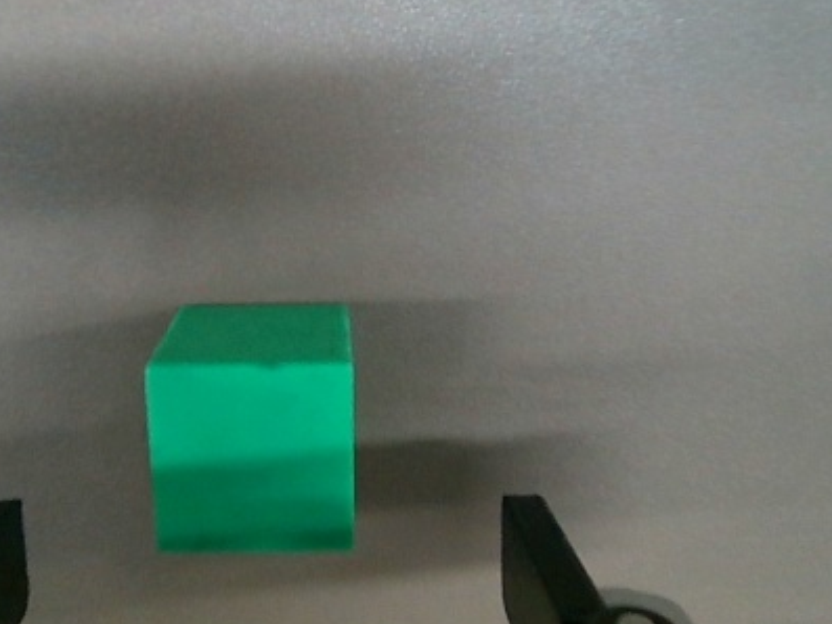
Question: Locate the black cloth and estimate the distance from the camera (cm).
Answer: I can't see the black cloth here.

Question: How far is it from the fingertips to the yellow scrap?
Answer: I can't see the yellow scrap here.

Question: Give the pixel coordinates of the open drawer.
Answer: I can't tell, because I don't see any open drawer.

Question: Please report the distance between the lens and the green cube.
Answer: Around 13.8 cm

